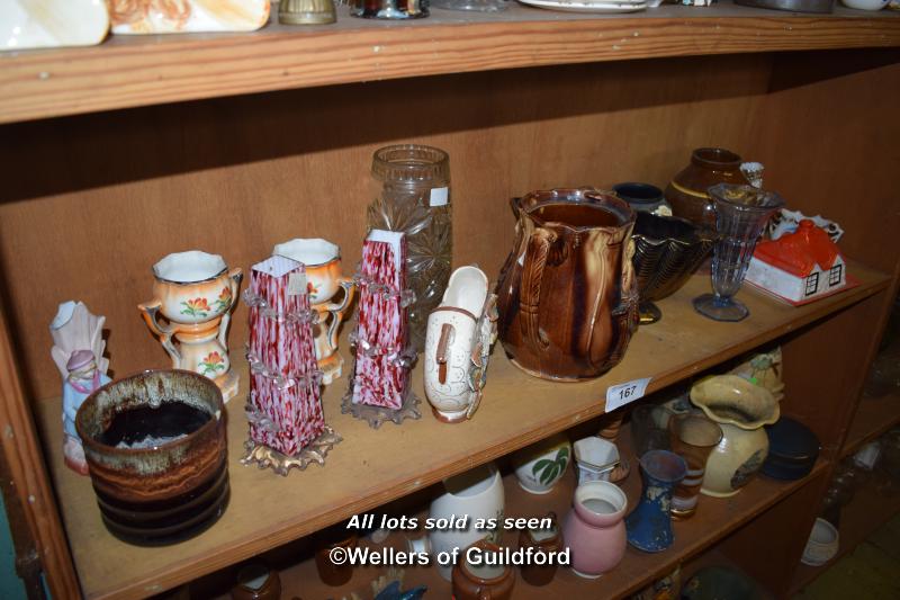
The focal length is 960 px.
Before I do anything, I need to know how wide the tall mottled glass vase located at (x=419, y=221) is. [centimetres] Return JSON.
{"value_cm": 8.7}
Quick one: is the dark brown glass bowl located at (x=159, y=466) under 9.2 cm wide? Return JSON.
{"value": false}
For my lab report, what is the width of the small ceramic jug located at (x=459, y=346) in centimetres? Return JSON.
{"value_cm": 6.4}
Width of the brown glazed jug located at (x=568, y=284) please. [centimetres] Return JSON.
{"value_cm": 14.3}
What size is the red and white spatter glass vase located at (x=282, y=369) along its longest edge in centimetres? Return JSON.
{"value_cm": 19.6}
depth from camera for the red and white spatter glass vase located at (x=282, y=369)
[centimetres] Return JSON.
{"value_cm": 87.9}
